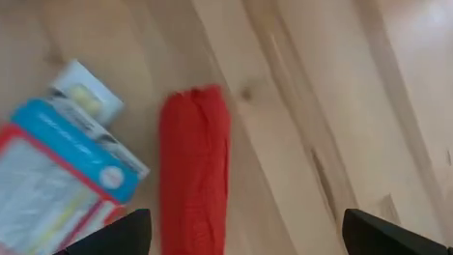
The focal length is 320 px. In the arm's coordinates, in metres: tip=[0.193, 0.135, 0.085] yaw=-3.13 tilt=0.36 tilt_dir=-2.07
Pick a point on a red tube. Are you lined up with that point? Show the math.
Red tube: pixel (194, 184)
Spot straight below the gripper: (221, 199)
Error right in the picture ≈ -0.016 m
Error up in the picture ≈ 0.010 m
Picture right, in the arm's axes = (cos(yaw), sin(yaw)) = (cos(-3.13), sin(-3.13)) = (-1.000, -0.012)
Picture up, in the arm's axes = (-sin(yaw), cos(yaw)) = (0.012, -1.000)
Move = error right · picture right + error up · picture up = -0.016 · (-1.000, -0.012) + 0.010 · (0.012, -1.000) = (0.016, -0.010) m
Target = tip + move = (0.193, 0.135) + (0.016, -0.010) = (0.209, 0.125) m
Length of the move = √(0.016² + (-0.010)²) = 0.019 m
Lined up (within 0.02 m)? 0.019 < 0.02, so yes
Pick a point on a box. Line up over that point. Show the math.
Box: pixel (25, 212)
Spot straight below the gripper: (221, 199)
Error right in the picture ≈ -0.102 m
Error up in the picture ≈ -0.003 m
Picture right, in the arm's axes = (cos(yaw), sin(yaw)) = (cos(-3.13), sin(-3.13)) = (-1.000, -0.012)
Picture up, in the arm's axes = (-sin(yaw), cos(yaw)) = (0.012, -1.000)
Move = error right · picture right + error up · picture up = -0.102 · (-1.000, -0.012) + (-0.003) · (0.012, -1.000) = (0.102, 0.004) m
Target = tip + move = (0.193, 0.135) + (0.102, 0.004) = (0.295, 0.139) m
Length of the move = √(0.102² + 0.004²) = 0.102 m
Lined up before moving (within 0.02 m)? 0.102 ≥ 0.02, so no
